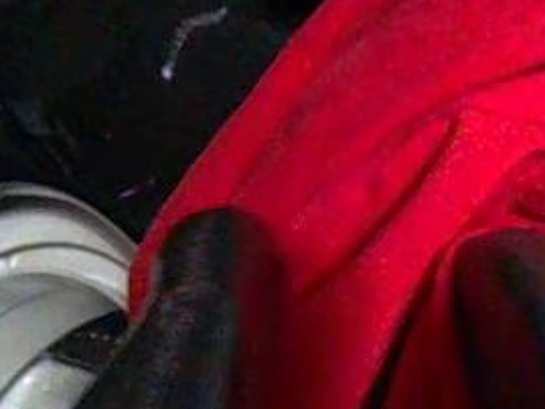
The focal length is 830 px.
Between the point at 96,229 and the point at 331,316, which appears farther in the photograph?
the point at 96,229

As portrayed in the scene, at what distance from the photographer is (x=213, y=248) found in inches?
3.65

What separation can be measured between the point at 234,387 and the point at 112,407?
0.011 meters

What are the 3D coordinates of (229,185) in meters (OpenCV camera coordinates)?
(-0.006, -0.003, 0.121)

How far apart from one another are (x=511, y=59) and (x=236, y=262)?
0.043m

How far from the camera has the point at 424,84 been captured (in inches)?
4.08

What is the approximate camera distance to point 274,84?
0.415ft

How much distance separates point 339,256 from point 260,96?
0.038 metres

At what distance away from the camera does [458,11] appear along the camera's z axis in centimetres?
10.8

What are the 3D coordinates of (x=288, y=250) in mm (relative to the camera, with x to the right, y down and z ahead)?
(2, 5, 100)

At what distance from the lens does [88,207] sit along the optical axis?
1.271 feet

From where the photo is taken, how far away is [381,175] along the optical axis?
0.099 metres

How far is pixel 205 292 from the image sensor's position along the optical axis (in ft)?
0.272

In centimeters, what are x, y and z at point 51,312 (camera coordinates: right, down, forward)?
(-12.5, 6.1, 47.5)

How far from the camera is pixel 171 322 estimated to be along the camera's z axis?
7.6 cm

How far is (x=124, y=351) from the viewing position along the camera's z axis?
0.074m

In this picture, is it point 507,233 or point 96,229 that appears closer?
point 507,233

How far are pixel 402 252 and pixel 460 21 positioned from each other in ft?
0.110
